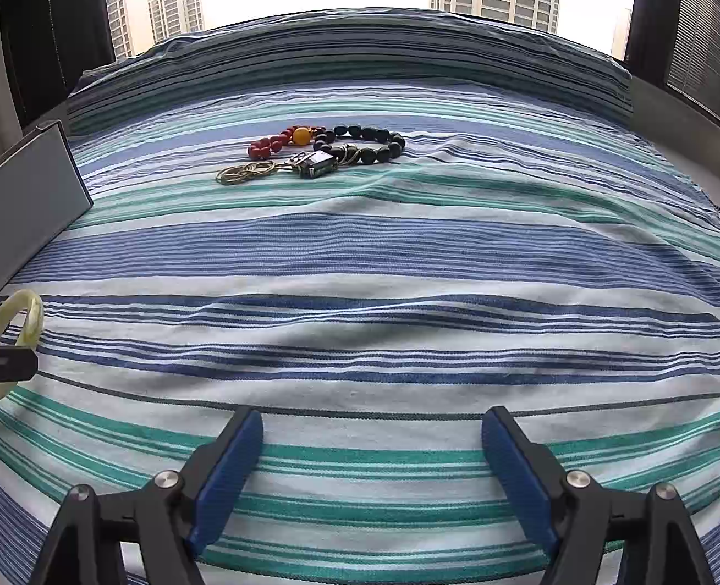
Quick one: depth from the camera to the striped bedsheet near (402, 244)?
17.9 cm or so.

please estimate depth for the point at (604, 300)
Maybe 15.1 cm.

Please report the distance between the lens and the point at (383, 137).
28.3 cm or so.

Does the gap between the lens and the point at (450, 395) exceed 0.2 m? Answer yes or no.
No

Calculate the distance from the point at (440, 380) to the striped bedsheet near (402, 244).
Close to 8.0 cm.

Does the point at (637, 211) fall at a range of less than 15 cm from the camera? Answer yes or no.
No

